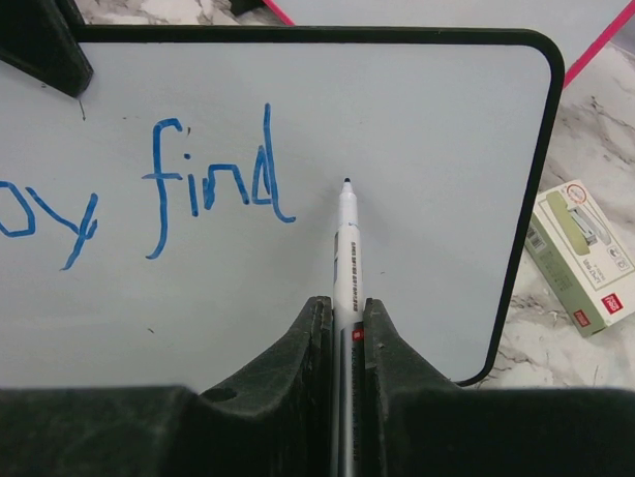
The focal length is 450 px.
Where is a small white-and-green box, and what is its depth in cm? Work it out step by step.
Pixel: (587, 259)
Opposite edges: (545, 281), (616, 234)
Apparent size = √((616 − 545)² + (281 − 234)²) = 85 px
True size ≈ 6.3 cm
Depth = focal length × true size / apparent size = 450 × 6.3 / 85 = 33.4 cm
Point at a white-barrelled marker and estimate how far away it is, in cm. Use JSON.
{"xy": [346, 248], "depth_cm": 16.2}
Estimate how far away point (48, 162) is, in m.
0.187
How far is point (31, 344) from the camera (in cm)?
23.8
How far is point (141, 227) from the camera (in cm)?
20.7
